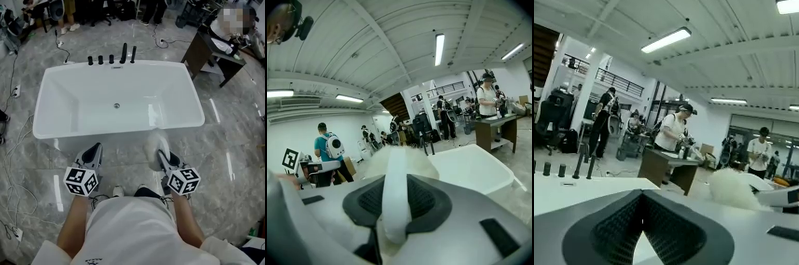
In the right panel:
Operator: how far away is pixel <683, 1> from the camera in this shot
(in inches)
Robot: 60.5 inches.
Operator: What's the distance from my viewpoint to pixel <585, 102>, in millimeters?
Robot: 2876 millimeters.
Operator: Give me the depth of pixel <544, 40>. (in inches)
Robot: 94.8 inches.
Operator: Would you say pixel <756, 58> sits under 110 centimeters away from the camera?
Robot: No.
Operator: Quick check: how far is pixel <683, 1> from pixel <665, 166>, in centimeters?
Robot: 226.8 centimeters.
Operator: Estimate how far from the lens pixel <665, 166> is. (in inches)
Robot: 68.5 inches.
